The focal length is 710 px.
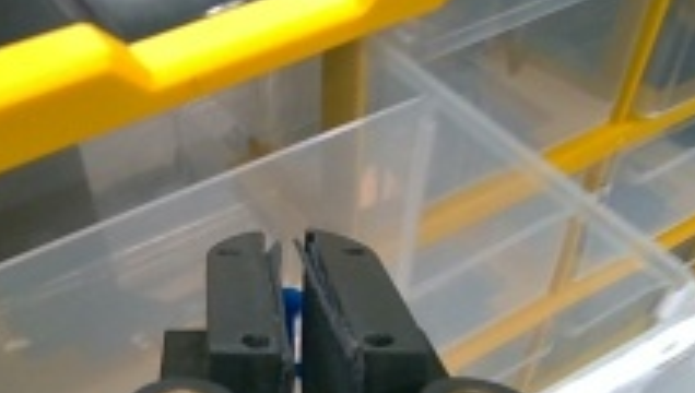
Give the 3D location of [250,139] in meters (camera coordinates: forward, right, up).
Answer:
(0.192, -0.026, 0.015)

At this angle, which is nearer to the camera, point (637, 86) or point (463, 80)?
point (463, 80)

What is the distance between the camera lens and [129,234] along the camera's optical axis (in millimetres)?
136

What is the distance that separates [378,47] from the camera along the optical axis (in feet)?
0.576

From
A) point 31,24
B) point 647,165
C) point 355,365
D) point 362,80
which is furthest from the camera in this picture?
point 647,165

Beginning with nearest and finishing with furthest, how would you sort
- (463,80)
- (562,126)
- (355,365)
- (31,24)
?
(355,365)
(31,24)
(463,80)
(562,126)

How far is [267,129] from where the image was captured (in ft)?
0.634

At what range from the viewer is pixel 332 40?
0.167 meters

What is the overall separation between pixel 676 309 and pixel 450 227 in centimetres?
6.8

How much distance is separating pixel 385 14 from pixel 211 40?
42 millimetres

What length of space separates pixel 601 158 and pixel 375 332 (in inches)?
9.13

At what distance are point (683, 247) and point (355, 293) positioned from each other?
355 millimetres

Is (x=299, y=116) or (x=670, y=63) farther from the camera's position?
(x=670, y=63)

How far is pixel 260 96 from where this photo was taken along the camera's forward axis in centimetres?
18.6

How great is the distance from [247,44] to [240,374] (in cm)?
9.5

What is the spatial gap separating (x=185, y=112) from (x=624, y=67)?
0.166 m

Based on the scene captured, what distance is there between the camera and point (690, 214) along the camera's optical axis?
393 millimetres

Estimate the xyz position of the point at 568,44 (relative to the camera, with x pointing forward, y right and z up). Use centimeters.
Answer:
(24.6, 6.8, 4.7)

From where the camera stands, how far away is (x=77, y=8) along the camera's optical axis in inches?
6.15

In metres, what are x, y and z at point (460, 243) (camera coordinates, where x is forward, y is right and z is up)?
(0.187, 0.027, -0.012)

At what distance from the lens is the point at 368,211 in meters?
0.175

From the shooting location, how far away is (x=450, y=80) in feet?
0.727

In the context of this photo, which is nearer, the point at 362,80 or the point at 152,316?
the point at 152,316
